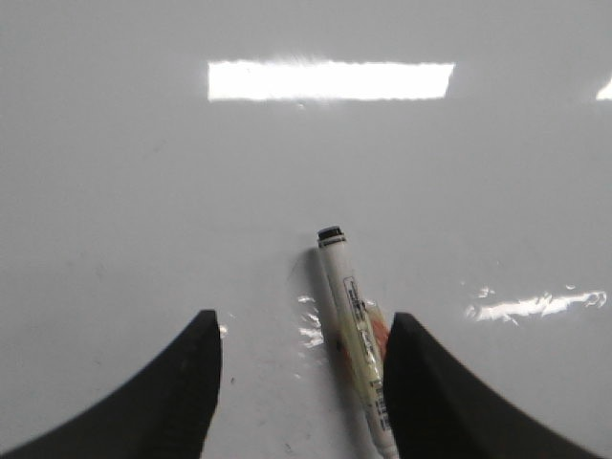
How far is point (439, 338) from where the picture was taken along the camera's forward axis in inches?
10.61

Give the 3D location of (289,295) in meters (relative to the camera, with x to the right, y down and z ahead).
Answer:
(-0.009, 0.046, 0.254)

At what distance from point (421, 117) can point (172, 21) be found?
0.164 meters

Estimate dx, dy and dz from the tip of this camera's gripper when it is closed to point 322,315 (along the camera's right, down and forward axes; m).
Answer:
(0.009, 0.024, 0.140)

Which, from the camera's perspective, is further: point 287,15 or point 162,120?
point 287,15

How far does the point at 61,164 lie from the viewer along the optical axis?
24.5cm

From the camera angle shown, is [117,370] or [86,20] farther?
[86,20]

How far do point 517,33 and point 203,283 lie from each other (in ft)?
0.933

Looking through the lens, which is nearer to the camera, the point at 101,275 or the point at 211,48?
the point at 101,275

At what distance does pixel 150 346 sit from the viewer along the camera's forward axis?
234mm

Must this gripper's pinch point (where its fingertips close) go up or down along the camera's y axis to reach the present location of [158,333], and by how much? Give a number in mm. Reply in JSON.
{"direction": "down", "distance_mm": 28}

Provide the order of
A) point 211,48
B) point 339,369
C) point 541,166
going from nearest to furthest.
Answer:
point 339,369, point 211,48, point 541,166

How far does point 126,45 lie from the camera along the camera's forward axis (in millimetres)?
270

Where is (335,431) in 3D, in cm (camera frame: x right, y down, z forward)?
(1.5, 11.4, 24.6)

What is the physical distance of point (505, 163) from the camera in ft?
1.020

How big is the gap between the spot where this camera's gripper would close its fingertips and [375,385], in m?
0.139

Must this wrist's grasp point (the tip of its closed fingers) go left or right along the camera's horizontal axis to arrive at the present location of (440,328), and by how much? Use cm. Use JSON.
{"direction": "right", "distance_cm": 7.7}

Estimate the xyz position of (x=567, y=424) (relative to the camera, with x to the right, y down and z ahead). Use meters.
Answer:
(0.153, 0.125, 0.279)

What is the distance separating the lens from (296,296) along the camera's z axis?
0.838 ft

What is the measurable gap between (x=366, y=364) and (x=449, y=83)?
19.3 cm

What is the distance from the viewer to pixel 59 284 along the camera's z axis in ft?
0.760

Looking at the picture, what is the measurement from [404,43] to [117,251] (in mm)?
224

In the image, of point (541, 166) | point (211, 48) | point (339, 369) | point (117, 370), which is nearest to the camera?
point (117, 370)

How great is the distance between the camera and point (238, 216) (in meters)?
0.260

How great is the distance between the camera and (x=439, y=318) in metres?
0.272

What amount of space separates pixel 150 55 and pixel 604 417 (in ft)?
1.126

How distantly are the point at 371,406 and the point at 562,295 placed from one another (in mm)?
146
